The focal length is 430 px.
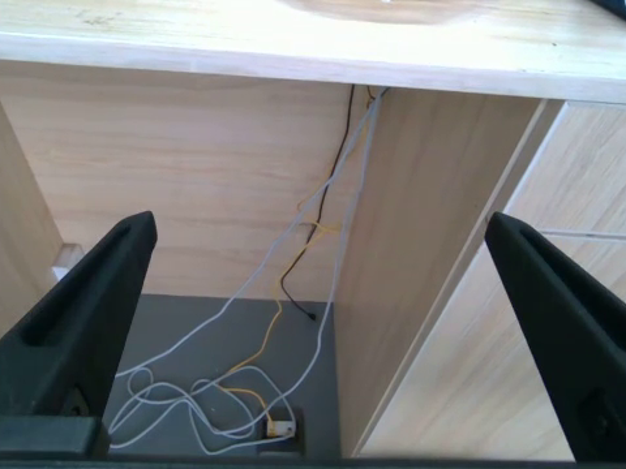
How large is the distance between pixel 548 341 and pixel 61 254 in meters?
1.229

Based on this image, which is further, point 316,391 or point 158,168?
point 316,391

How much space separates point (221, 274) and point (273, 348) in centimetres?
25.5

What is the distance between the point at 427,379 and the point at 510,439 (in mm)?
301

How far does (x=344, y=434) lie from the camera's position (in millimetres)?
1015

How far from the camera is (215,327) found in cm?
123.2

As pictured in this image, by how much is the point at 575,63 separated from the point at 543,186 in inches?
3.61

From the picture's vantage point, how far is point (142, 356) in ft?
3.805

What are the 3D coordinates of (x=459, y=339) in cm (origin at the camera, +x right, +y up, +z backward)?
(17.6, -12.7, -53.3)

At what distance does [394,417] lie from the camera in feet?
2.367

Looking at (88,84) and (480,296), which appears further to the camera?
(88,84)

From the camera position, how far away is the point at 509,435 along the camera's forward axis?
2.531ft

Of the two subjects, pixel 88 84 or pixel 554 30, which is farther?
pixel 88 84

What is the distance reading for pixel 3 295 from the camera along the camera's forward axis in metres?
0.891

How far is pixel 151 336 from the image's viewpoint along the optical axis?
120.0 centimetres

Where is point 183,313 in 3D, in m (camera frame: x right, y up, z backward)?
(-0.377, -0.230, -1.254)

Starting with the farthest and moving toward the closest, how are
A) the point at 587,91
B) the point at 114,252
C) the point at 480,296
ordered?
the point at 480,296 > the point at 587,91 > the point at 114,252

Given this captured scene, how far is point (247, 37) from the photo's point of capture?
0.936 feet

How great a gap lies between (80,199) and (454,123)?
0.906 m

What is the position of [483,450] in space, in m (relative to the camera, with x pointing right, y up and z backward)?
(0.318, -0.405, -0.829)

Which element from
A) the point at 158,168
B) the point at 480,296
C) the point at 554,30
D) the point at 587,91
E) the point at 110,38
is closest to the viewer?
the point at 110,38

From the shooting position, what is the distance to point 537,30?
0.361 m

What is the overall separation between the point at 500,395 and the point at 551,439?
231 millimetres
